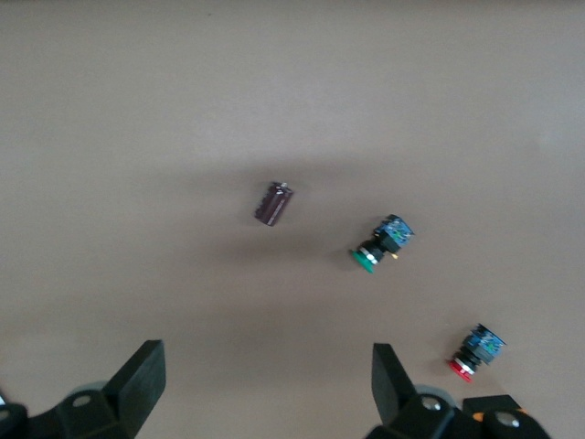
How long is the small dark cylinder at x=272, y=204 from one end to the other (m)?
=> 0.058 metres
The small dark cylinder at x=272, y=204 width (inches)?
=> 1.2 inches
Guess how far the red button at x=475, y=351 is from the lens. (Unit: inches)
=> 19.5 inches
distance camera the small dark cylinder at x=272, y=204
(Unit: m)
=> 0.439 metres
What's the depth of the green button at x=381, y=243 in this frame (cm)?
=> 45.9 centimetres
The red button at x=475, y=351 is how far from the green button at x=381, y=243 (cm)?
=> 21.4 centimetres
